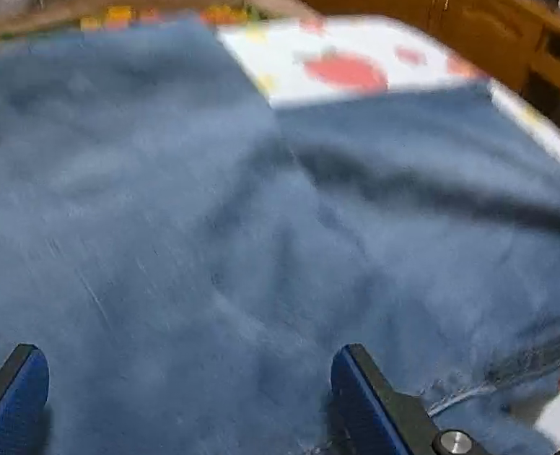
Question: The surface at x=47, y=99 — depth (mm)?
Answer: 158

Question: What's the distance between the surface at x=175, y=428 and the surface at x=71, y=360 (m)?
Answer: 0.037

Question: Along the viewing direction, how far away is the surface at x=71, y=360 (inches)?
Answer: 4.6

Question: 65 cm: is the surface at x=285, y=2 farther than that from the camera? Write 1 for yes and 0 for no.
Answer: 1

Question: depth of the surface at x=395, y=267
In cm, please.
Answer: 17.7

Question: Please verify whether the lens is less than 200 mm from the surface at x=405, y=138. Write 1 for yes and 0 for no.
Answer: 0

